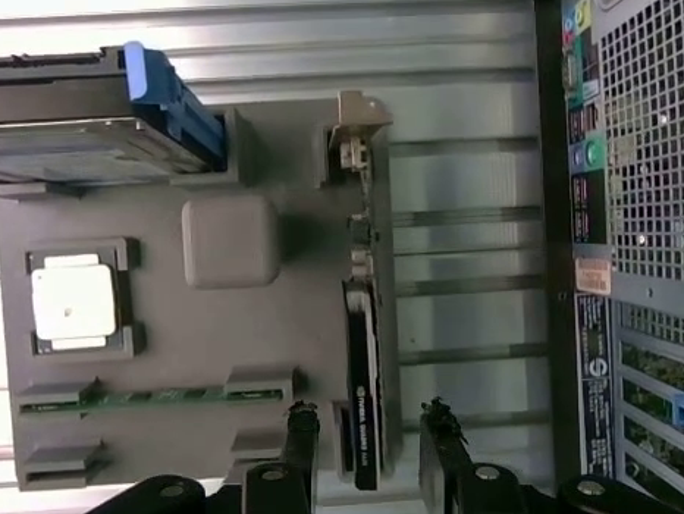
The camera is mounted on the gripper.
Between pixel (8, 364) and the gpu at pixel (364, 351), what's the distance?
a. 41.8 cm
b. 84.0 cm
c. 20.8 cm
c

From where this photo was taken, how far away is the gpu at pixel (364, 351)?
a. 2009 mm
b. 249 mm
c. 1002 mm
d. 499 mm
b

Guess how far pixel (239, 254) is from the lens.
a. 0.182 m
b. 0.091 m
a

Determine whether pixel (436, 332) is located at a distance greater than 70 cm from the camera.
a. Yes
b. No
b

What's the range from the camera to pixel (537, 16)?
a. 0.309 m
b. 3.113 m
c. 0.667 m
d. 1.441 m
a

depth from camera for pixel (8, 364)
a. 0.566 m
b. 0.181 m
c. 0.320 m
c

